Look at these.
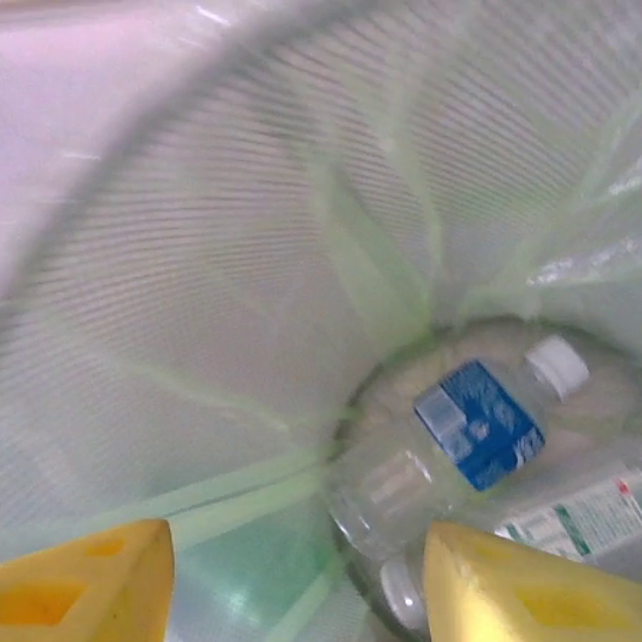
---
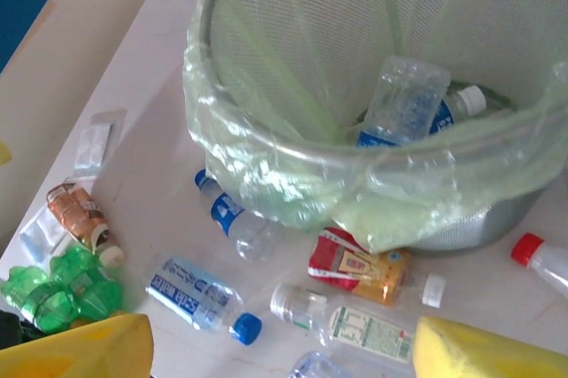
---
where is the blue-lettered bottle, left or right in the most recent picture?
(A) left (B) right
A
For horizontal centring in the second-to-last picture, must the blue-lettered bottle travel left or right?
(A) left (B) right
A
